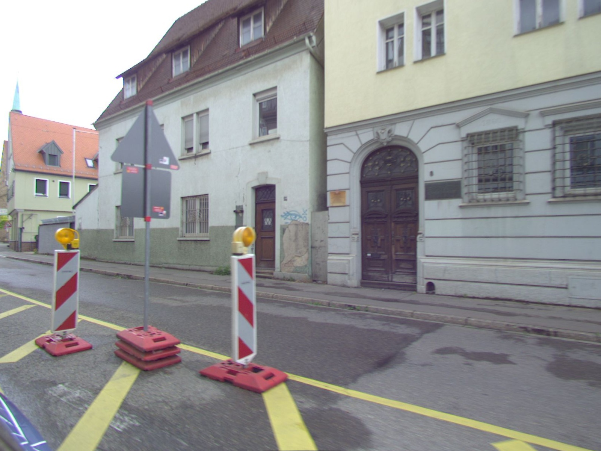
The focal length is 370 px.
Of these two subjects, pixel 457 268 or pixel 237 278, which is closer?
pixel 457 268

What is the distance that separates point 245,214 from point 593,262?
9.43 m

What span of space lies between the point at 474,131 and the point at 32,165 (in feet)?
123

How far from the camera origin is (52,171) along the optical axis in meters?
34.4

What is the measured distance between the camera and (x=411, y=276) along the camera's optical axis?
31.4 ft

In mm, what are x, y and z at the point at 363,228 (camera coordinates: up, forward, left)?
(-82, 10436, -1749)

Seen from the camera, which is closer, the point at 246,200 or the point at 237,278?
the point at 237,278

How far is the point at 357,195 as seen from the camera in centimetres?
1039

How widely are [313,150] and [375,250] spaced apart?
11.5 ft

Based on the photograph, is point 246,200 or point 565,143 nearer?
point 565,143

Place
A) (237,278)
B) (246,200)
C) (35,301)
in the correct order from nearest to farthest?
(35,301), (237,278), (246,200)

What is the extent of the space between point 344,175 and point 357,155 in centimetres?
65

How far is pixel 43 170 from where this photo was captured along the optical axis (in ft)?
112

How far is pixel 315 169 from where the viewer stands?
37.3 ft

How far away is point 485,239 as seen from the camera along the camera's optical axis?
8.26 meters

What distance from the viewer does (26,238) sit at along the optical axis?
1303 inches

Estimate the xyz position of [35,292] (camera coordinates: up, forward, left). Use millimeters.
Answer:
(-1628, 9475, 6637)

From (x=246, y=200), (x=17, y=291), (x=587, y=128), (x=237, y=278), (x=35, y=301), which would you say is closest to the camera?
(x=587, y=128)

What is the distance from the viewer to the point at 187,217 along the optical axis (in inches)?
608

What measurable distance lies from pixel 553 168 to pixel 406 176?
3.22 metres

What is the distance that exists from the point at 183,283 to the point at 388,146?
7014mm

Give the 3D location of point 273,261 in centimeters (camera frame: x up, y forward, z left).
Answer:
(-113, 1222, 86)

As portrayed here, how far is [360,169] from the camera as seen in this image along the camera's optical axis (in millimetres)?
10431
